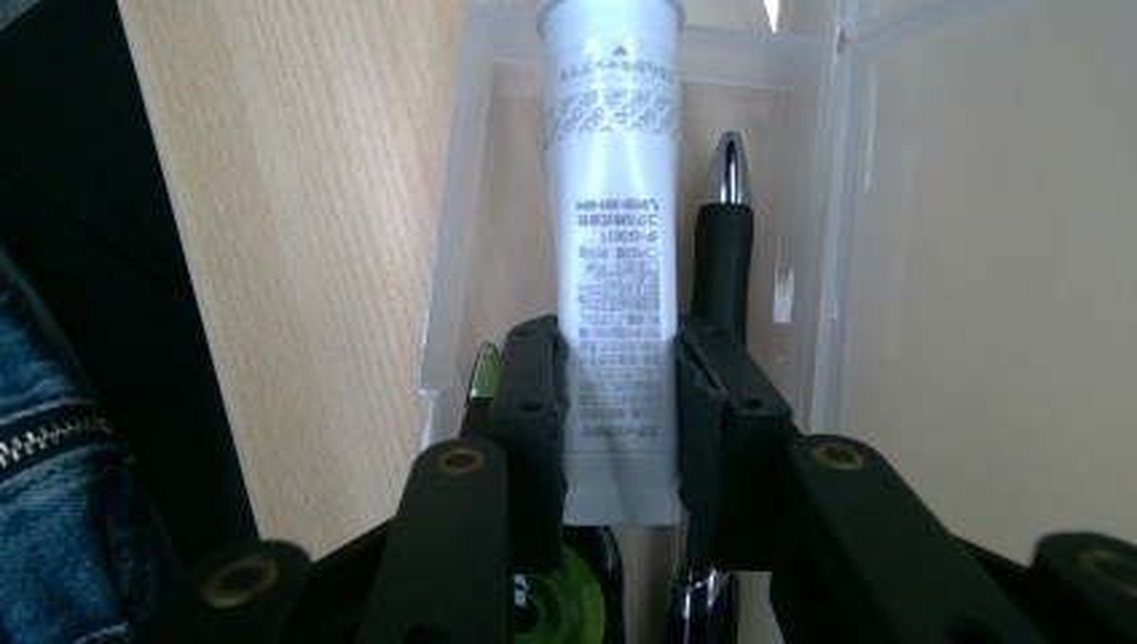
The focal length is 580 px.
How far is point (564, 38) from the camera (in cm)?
8.5
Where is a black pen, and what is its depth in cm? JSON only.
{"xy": [725, 253], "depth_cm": 9.6}
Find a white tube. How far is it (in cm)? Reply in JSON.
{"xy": [610, 242], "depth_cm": 8.5}
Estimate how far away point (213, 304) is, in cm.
12.7
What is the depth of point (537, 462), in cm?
7.4
